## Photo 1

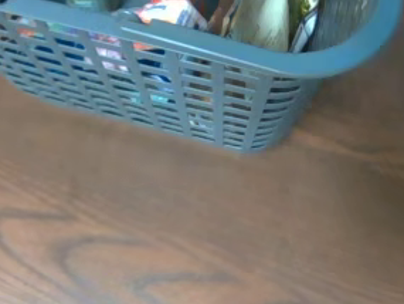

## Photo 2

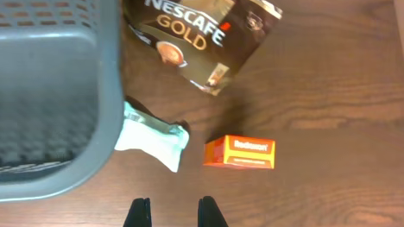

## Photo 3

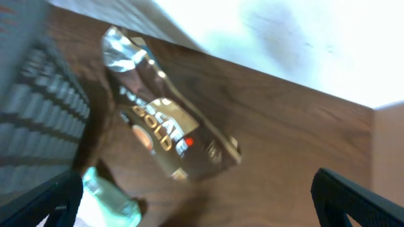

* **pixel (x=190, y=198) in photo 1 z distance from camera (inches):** 21.5
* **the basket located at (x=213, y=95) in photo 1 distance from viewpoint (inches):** 15.5
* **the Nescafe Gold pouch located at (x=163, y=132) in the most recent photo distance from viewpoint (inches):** 11.4
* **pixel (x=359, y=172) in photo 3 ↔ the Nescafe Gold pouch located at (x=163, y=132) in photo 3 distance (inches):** 18.2
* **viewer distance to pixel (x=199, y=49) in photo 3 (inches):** 18.7
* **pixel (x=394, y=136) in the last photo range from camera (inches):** 17.3
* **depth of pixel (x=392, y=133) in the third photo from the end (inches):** 22.5
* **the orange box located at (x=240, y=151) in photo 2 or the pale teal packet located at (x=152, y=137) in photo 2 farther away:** pale teal packet
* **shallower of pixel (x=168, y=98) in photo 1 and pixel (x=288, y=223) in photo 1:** pixel (x=168, y=98) in photo 1
